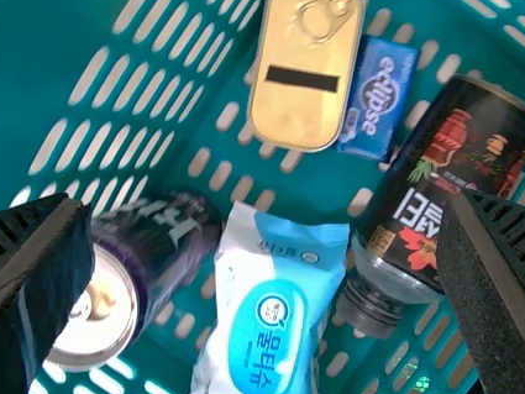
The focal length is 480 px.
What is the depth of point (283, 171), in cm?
33.4
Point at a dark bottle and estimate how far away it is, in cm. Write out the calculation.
Pixel: (446, 183)
Edge pixels: (353, 329), (504, 90)
Size in the image = √((504 - 353)² + (329 - 90)²) = 283 px
Physical size ≈ 16.4 cm
Depth = focal length × physical size / size in the image = 480 × 16.4 / 283 = 27.8 cm
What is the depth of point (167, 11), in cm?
21.4
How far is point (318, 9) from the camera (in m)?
0.276
